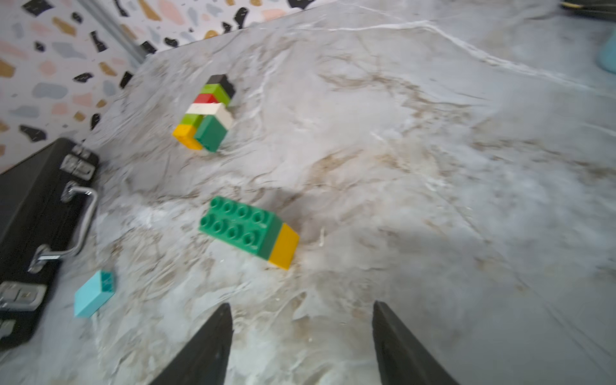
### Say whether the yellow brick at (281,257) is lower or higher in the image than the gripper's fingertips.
Higher.

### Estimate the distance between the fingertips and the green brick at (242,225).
Approximately 9.0 centimetres.

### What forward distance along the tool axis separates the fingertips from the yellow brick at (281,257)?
Approximately 7.9 centimetres.

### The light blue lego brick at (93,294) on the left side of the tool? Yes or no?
Yes.

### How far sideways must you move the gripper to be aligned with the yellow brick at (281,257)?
Left by 2.0 centimetres.

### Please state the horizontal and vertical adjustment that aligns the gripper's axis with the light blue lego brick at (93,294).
Left by 24.6 centimetres, down by 12.5 centimetres.

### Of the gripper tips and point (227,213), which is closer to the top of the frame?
Point (227,213).

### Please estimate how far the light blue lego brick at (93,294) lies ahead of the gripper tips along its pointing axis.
Approximately 11.0 centimetres.

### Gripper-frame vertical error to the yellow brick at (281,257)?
Down by 4.2 centimetres.

